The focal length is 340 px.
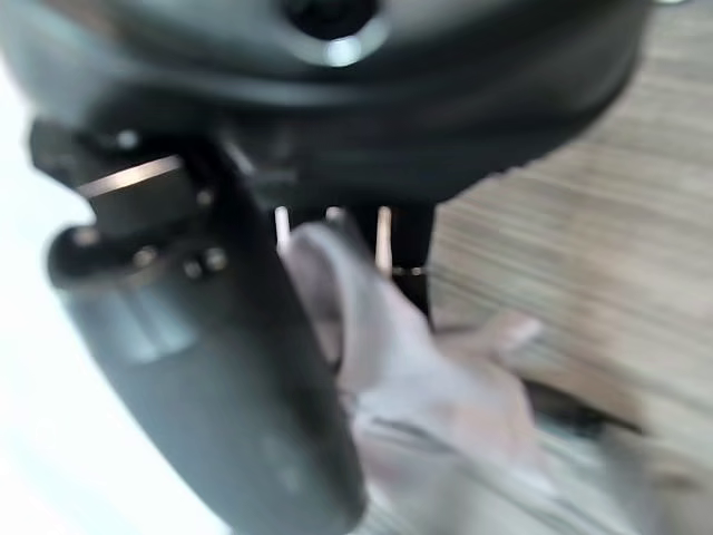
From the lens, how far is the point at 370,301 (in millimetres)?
98

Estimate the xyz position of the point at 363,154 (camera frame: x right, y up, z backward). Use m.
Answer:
(0.001, 0.022, -0.060)

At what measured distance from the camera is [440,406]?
0.104 metres

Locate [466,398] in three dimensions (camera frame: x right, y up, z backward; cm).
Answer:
(3.5, -3.7, -10.5)

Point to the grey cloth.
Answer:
(433, 390)

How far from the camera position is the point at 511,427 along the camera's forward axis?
0.110 meters

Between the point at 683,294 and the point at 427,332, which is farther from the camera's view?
the point at 683,294

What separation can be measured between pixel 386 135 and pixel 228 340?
4.2 centimetres

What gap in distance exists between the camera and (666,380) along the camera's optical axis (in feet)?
1.686

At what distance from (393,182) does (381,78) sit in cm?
2.5

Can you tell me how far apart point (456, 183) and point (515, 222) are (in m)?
0.667

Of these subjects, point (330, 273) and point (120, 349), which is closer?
point (120, 349)

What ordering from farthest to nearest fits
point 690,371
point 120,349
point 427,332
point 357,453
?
point 690,371 → point 427,332 → point 357,453 → point 120,349

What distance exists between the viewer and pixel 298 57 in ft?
0.145

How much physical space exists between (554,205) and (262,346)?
2.361 feet

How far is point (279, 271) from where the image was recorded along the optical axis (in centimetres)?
6.1

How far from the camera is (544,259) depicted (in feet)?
2.064

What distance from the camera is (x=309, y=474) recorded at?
0.204ft
